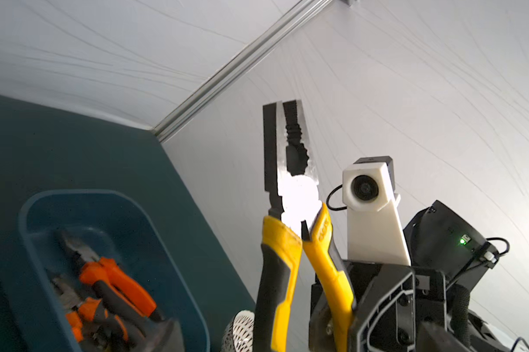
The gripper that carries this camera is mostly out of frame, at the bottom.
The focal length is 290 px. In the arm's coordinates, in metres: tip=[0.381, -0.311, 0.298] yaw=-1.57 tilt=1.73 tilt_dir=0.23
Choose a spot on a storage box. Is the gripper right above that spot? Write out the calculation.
Storage box: pixel (36, 218)
Going straight down, the gripper lands: below the image
Error right in the image ≈ -0.145 m
Error up in the image ≈ 0.214 m
Image right, in the arm's axes = (cos(yaw), sin(yaw)) = (cos(-1.57), sin(-1.57)) = (0.001, -1.000)
Image up, in the arm's axes = (-sin(yaw), cos(yaw)) = (1.000, 0.001)
Move = error right · image right + error up · image up = -0.145 · (0.001, -1.000) + 0.214 · (1.000, 0.001) = (0.214, 0.145) m
Goal = tip + move = (0.381, -0.311) + (0.214, 0.145) = (0.595, -0.166) m
Distance to move = √(0.214² + 0.145²) = 0.258 m
Lined up (within 0.02 m)? 0.258 ≥ 0.02, so no
